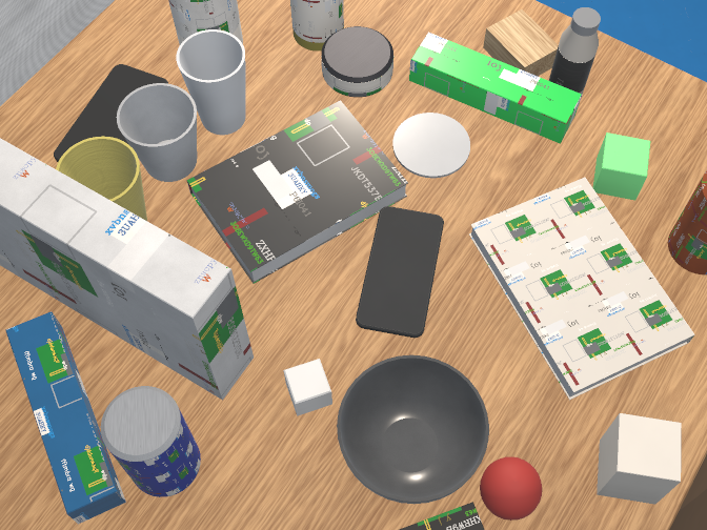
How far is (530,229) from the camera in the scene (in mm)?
990

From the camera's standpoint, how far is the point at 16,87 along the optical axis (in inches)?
45.87

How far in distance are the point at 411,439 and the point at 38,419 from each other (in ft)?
1.145

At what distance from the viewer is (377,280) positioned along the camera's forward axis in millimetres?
976

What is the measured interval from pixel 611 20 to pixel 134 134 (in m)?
1.545

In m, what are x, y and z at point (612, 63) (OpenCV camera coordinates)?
(0.316, -0.245, 1.126)

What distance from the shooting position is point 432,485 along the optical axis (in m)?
0.867

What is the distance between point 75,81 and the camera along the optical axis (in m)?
1.113

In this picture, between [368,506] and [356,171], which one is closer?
[368,506]

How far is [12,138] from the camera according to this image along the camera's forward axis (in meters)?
1.074

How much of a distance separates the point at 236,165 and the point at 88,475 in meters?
0.362

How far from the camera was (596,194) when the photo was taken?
1011 mm

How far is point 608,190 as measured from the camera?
3.369 feet

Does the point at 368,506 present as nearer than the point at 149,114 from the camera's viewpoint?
Yes

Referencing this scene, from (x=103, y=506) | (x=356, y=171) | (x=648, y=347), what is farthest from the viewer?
(x=356, y=171)

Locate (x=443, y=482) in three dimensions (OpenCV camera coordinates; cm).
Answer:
(8.4, 20.2, 86.4)

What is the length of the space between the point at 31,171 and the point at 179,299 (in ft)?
0.611
